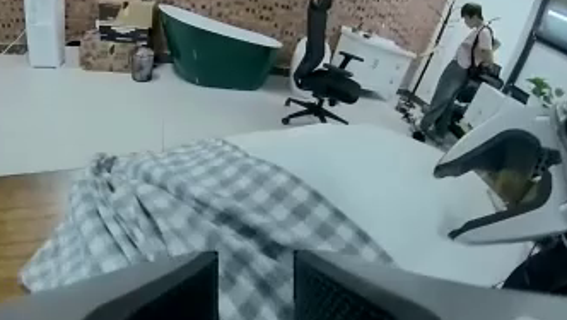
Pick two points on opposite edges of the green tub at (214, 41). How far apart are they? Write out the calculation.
Actual span ≈ 108.9 cm
Opposite edges: (168, 40), (269, 72)
Span in pixels = √((269 − 168)² + (72 − 40)²) = 106 px
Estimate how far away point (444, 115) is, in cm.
273.1
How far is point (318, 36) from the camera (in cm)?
215.9
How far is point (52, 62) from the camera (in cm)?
215.9
